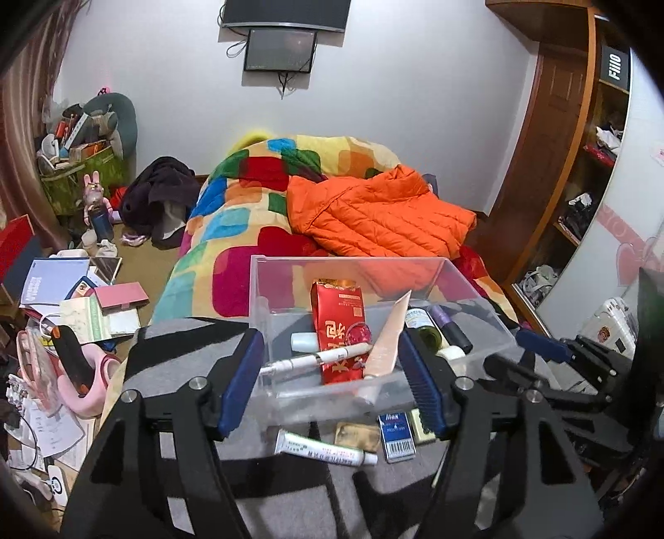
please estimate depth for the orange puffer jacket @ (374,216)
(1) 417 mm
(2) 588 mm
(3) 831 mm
(2) 588 mm
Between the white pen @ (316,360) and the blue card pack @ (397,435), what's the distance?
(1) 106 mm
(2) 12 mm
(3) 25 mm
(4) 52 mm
(1) 106 mm
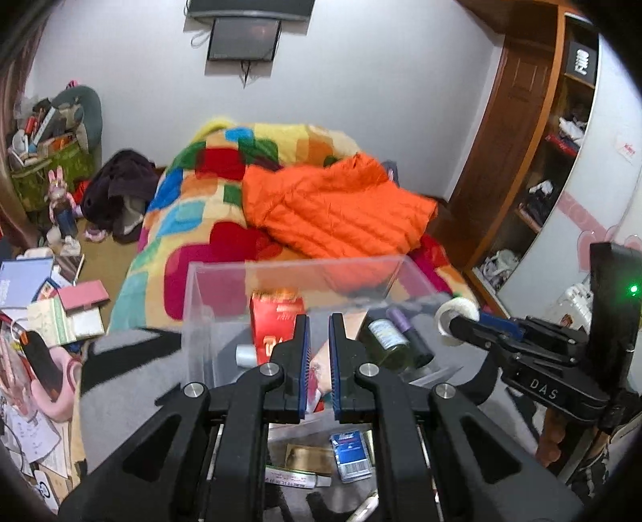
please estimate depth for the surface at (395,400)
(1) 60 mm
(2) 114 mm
(1) 60 mm
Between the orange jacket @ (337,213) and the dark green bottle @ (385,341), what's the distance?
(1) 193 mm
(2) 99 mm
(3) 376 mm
(3) 376 mm
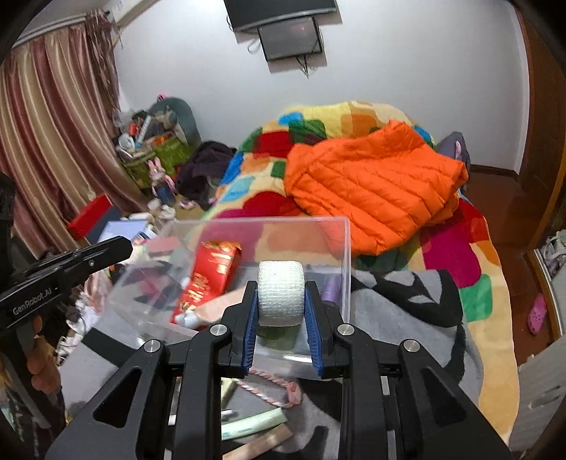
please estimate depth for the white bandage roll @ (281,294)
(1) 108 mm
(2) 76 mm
(1) 108 mm
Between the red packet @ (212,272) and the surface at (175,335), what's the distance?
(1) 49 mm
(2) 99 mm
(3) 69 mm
(2) 99 mm
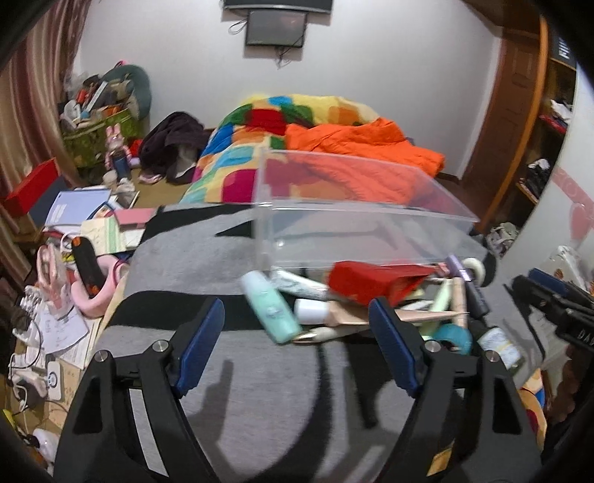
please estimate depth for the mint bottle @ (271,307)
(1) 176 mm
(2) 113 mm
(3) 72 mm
(1) 176 mm
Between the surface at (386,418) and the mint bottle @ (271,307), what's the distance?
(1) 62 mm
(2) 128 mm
(2) 128 mm
